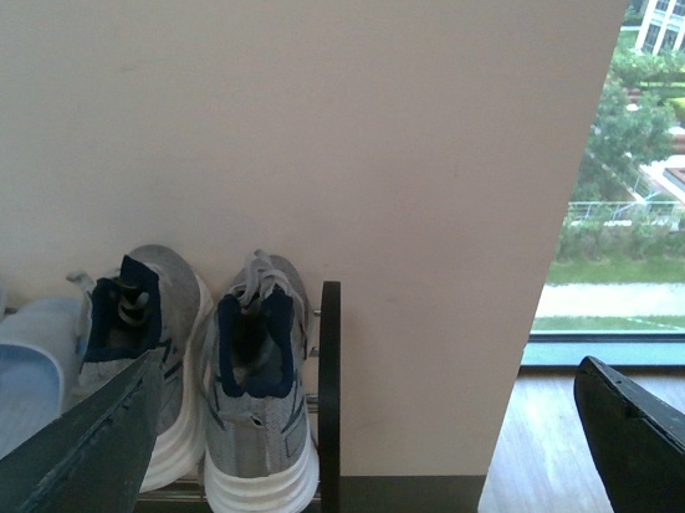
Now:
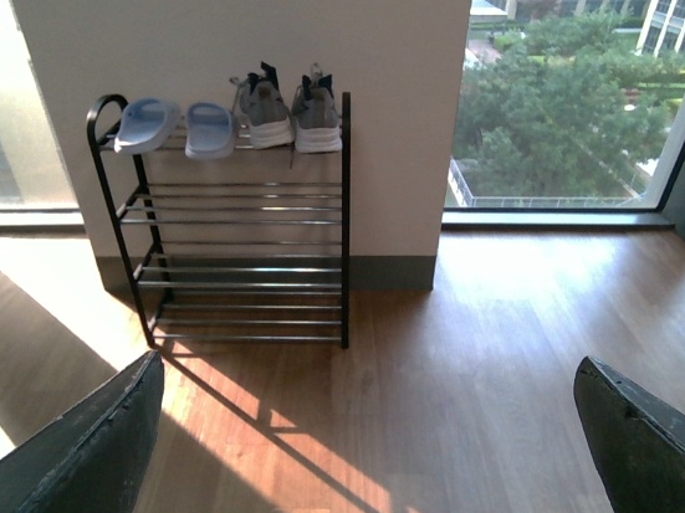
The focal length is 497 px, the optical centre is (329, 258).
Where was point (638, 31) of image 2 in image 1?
[637, 29]
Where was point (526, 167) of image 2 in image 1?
hidden
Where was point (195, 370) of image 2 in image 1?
hidden
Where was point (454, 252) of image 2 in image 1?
hidden
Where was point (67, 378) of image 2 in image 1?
hidden
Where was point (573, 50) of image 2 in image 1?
hidden
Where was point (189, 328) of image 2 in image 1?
hidden
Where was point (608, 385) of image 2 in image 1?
on the gripper
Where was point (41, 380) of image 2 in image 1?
hidden
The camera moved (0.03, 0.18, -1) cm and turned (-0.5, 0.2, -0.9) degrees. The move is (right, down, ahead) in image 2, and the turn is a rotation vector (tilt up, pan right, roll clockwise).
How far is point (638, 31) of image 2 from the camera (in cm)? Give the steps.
Match in image 1: (637, 29)
Lens distortion: small
With the camera's turn undone = (637, 29) rotated by (0.5, -0.2, 0.9) degrees = (639, 29)
Shift in y = 29 - 31 = -2 px, too small to triangulate
Estimated depth ≈ 140.8 cm
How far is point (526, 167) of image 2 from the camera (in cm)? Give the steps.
Match in image 1: hidden, so can't triangulate
Estimated depth ≈ 164.1 cm
